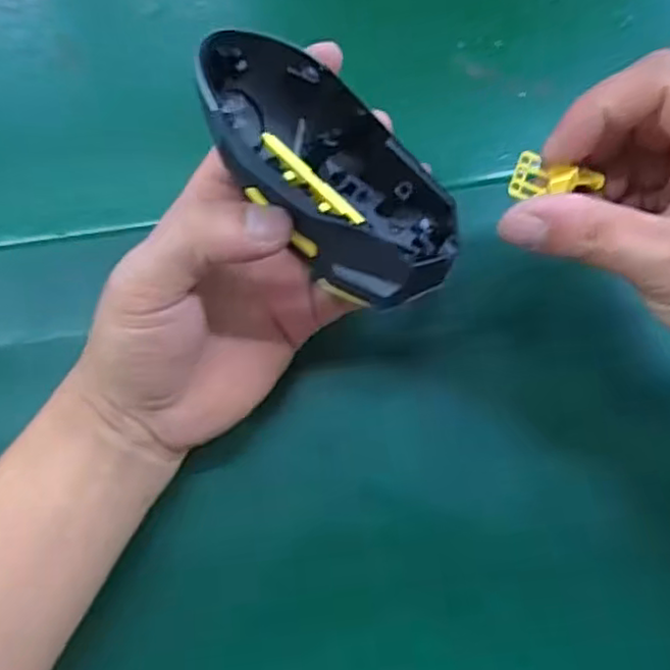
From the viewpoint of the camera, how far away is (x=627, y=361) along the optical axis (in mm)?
364

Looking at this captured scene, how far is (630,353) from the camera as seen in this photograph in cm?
36.4

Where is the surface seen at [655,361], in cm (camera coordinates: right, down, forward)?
(17.6, 1.5, 36.3)

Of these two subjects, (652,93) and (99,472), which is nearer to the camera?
(652,93)

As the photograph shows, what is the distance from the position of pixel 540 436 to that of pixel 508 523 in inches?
1.91

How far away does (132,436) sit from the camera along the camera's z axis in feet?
0.924

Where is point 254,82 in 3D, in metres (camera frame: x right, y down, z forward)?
(-0.032, -0.100, 0.266)

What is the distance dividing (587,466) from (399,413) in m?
0.106

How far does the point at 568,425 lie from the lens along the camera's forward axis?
35.3 centimetres

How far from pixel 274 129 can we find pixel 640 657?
0.305 m

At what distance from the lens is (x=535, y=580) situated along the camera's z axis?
1.100 feet

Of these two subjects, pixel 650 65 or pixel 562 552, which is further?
pixel 562 552

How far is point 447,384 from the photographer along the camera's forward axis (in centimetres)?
34.6

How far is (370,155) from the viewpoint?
277 millimetres

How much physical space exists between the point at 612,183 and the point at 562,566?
0.190 m

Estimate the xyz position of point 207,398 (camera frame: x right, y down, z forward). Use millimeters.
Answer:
(-55, 28, 288)

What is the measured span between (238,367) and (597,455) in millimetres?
198

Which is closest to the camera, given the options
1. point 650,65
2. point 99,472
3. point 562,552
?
point 650,65

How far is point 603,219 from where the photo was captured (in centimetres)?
25.1

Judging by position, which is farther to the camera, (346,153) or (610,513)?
(610,513)

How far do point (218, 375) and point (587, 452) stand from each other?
7.91 inches

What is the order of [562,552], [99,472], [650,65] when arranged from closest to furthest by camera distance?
[650,65] → [99,472] → [562,552]

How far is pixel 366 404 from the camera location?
342mm
